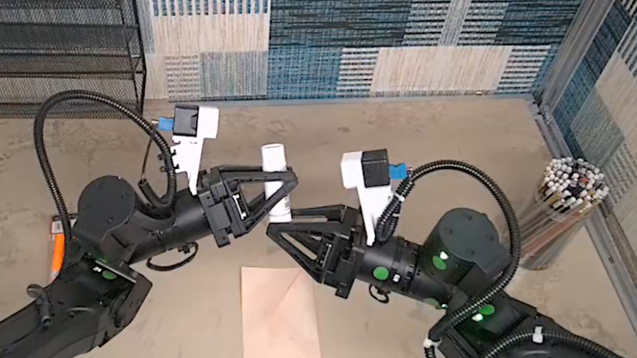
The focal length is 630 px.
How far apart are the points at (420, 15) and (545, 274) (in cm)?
48.9
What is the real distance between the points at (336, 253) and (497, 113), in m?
0.74
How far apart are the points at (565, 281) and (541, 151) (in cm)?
27.3
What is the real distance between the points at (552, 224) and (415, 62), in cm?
42.7
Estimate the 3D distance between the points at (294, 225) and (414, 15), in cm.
63.4
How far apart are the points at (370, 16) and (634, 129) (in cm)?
46.8
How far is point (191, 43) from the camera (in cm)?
115.7
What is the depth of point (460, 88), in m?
1.25
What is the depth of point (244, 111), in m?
1.22
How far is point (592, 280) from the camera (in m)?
0.98
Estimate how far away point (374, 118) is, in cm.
120.1
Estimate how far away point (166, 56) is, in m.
1.18
